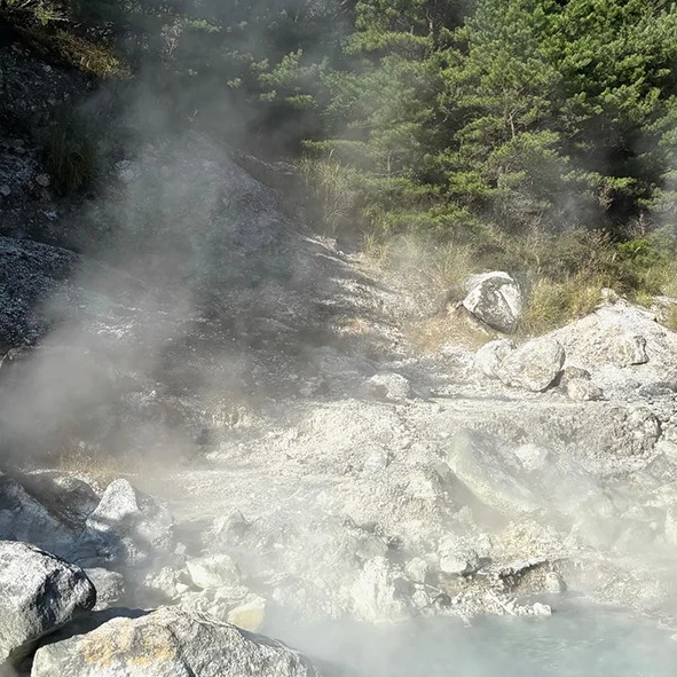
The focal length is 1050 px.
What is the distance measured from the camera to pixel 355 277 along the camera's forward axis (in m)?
12.0

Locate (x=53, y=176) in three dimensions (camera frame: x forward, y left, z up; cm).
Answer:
(1152, 306, 175)

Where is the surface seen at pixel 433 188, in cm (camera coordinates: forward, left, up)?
(1237, -113, 178)

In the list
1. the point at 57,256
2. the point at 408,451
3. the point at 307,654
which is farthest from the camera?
the point at 57,256

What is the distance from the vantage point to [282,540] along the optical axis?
7.25 metres

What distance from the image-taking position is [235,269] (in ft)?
37.9

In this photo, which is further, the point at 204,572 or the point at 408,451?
the point at 408,451

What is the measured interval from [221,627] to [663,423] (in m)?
5.08

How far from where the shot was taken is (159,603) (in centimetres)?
658

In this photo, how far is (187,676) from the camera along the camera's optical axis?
5179 millimetres

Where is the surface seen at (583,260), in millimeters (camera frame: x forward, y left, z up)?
(12285, -2909, 918)

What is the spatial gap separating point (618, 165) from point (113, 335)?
666 cm

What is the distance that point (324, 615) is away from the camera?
21.6 ft

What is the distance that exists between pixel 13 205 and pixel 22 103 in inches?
62.5

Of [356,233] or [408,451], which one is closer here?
[408,451]

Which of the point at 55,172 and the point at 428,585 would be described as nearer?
the point at 428,585

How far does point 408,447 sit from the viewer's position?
8.46 meters

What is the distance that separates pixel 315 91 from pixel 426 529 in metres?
7.48

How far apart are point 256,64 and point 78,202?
300cm

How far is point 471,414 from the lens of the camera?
926 centimetres

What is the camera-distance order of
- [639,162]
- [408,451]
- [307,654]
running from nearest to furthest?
[307,654]
[408,451]
[639,162]

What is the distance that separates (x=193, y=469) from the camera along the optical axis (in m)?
8.54

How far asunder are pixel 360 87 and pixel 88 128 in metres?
3.18
